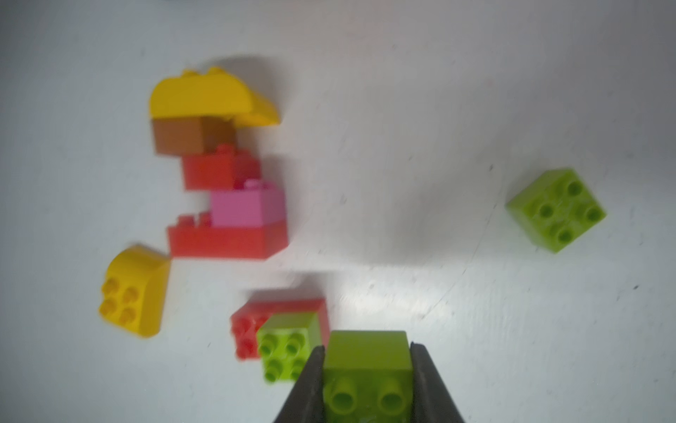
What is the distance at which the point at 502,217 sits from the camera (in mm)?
145

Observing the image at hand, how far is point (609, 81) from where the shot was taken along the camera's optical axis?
0.13m

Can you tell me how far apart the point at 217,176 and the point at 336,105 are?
0.08 m

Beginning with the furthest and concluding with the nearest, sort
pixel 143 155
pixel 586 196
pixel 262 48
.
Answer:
pixel 143 155
pixel 262 48
pixel 586 196

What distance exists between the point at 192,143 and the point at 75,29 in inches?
4.92

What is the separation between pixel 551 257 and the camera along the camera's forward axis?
14.5cm

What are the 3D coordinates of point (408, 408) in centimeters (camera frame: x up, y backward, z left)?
(-6.1, -8.1, -1.9)

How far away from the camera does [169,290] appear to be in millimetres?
182

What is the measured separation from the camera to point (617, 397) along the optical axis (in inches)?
5.97

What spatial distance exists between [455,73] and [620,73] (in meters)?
0.09

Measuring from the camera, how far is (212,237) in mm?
139

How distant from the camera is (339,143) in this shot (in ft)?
0.49

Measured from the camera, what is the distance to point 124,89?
161 millimetres

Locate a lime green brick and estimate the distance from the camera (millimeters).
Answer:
(365,369), 81 millimeters

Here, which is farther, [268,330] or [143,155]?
[143,155]

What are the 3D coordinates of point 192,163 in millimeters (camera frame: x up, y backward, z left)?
(30, -135, 91)

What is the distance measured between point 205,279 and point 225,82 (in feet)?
0.42

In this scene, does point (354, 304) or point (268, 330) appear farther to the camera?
point (354, 304)
